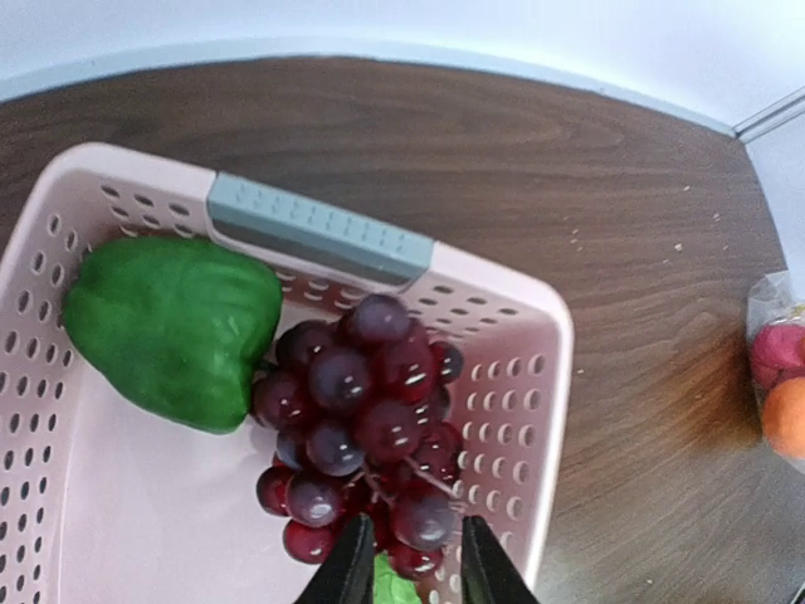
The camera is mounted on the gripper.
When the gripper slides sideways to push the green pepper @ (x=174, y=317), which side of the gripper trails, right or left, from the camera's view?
right
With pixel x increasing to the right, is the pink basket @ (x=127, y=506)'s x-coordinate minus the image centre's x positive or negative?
negative
